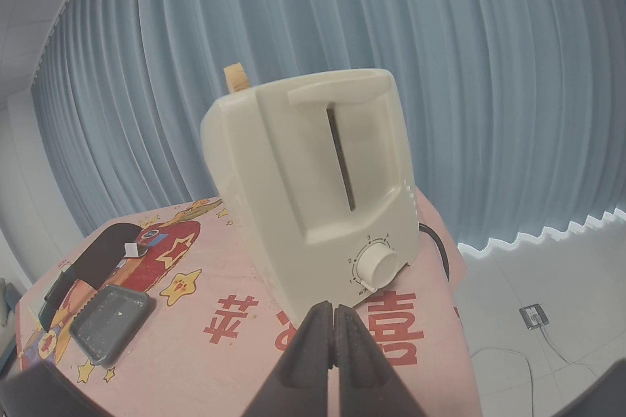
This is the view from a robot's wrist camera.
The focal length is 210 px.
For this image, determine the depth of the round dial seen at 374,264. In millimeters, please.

~124 millimeters

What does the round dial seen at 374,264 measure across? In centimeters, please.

~2.9 centimeters

